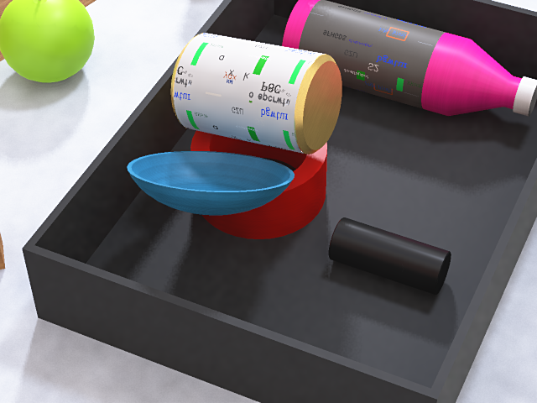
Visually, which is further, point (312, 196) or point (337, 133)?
point (337, 133)

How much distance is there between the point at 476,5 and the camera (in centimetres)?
104.1

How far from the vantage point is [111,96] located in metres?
1.07

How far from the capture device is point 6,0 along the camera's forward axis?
7.602 ft

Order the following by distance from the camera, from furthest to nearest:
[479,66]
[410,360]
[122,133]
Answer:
[479,66]
[122,133]
[410,360]

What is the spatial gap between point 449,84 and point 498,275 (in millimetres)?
205

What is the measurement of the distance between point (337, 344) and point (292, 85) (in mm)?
186

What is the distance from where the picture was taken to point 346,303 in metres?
0.91

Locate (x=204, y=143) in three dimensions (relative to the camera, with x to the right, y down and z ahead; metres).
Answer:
(-0.049, -0.044, 0.955)

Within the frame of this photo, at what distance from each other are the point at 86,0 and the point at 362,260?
1524mm

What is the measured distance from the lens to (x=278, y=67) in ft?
2.91

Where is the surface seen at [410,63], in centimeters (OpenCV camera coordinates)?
(11.6, -11.2, 100.9)

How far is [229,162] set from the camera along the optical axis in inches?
36.72

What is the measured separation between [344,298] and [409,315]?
49mm

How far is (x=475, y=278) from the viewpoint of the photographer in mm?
920

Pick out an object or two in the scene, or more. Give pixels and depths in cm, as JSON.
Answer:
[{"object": "bowl", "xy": [210, 178], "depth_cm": 92.6}, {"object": "cylinder", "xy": [389, 255], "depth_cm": 89.8}]

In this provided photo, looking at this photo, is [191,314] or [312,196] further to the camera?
[312,196]

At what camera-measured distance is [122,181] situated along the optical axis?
37.50 inches
